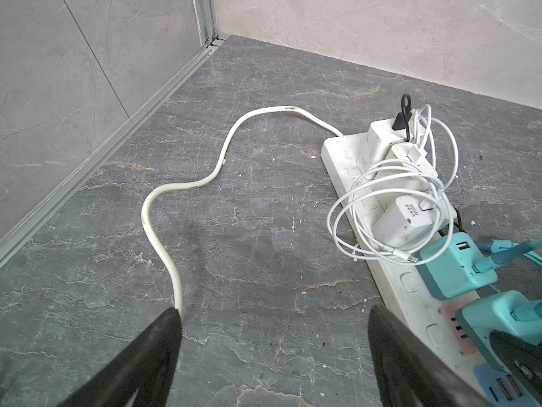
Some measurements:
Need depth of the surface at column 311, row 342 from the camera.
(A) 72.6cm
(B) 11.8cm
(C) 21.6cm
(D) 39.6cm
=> C
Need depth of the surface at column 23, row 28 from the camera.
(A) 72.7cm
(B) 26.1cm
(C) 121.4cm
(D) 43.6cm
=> B
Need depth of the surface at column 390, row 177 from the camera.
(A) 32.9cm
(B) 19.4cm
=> B
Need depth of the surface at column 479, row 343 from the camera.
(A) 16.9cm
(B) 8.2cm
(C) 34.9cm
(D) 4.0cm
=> A
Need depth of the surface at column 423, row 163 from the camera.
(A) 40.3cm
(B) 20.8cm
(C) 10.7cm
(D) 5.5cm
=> B
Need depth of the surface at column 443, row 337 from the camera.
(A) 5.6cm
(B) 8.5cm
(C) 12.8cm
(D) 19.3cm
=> D
